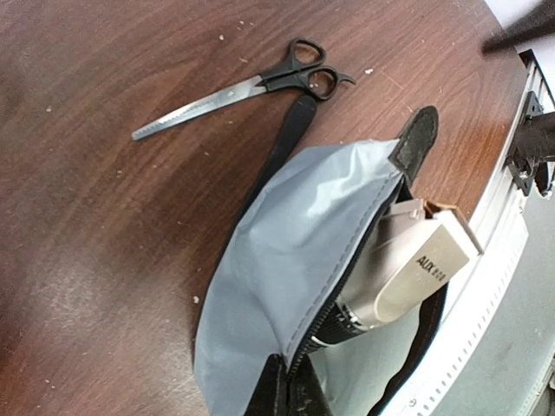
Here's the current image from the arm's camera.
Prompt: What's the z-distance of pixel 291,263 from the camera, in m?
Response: about 0.104 m

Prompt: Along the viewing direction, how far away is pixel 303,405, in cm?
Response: about 6.3 cm

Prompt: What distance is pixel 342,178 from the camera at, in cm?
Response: about 10.8 cm

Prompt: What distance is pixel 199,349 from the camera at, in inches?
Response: about 6.6 in

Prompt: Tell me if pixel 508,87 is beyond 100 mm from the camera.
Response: yes

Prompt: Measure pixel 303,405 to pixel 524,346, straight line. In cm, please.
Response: about 49.1 cm

